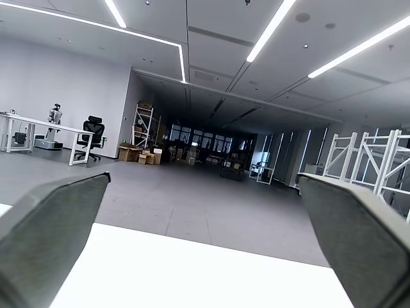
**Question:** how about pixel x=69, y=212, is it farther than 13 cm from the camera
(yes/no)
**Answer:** No

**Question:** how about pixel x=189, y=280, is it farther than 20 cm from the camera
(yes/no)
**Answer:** Yes

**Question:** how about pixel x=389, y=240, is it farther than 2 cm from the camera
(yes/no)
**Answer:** Yes

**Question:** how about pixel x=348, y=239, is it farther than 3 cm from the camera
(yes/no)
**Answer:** Yes

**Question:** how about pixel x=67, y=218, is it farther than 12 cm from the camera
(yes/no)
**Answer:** No

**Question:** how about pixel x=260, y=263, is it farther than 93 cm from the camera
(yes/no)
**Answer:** No

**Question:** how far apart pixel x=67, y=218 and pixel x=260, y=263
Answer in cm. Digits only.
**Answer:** 45.3

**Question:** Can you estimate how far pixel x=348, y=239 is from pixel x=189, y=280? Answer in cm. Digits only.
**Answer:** 33.5

